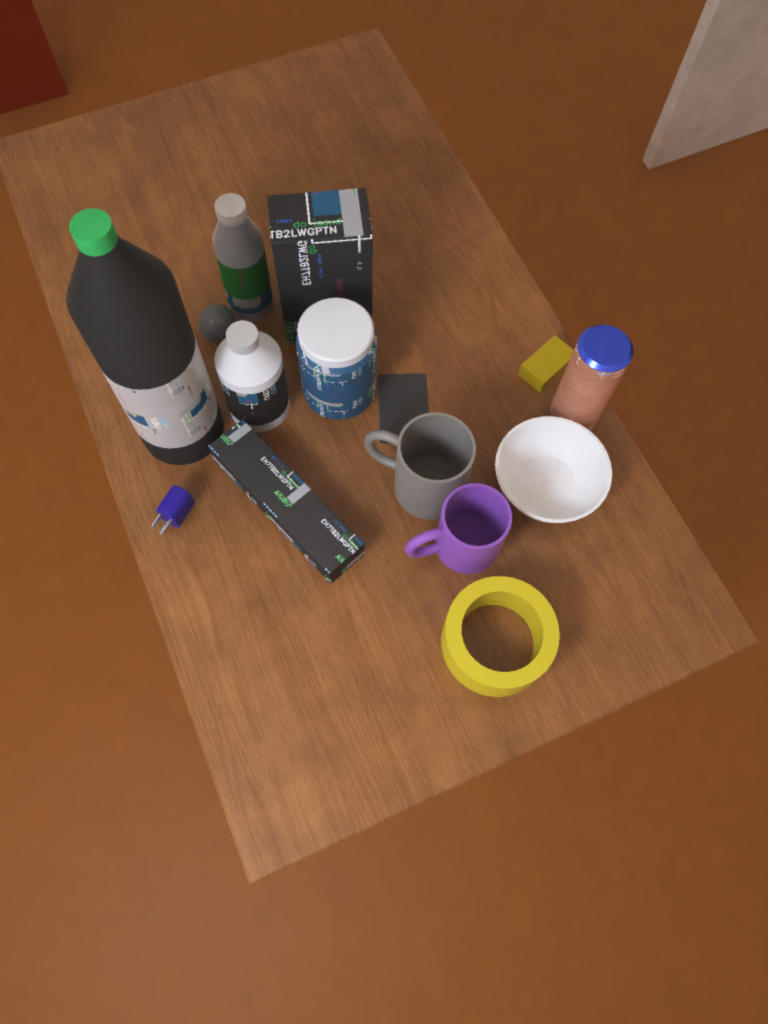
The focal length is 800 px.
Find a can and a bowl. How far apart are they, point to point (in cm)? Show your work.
Can: pixel (592, 374), depth ≈ 75.8 cm
Bowl: pixel (553, 469), depth ≈ 84.9 cm
Offset in the image plane ≈ 8.7 cm
Depth offset = 84.9 − 75.8 = 9.1 cm
Distance = √(offset in the image plane² + depth offset²) = √(8.7² + 9.1²) = 12.6 cm
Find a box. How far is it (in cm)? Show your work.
Position in the image: (287, 501)
Edge pixels: (224, 433), (350, 566)
Size in the image = √((350 − 224)² + (566 − 433)²) = 183 px
True size ≈ 19.1 cm
Distance from the camera = focal length × true size / size in the image = 800 × 19.1 / 183 = 83.5 cm
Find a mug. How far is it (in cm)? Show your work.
Position in the image: (428, 457)
Edge pixels: (395, 481), (472, 434)
Size in the image = √((472 − 395)² + (481 − 434)²) = 90 px
True size ≈ 8.8 cm
Distance from the camera = focal length × true size / size in the image = 800 × 8.8 / 90 = 78.2 cm
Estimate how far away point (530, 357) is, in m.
0.882
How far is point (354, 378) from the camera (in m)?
0.795
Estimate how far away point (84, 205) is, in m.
0.975
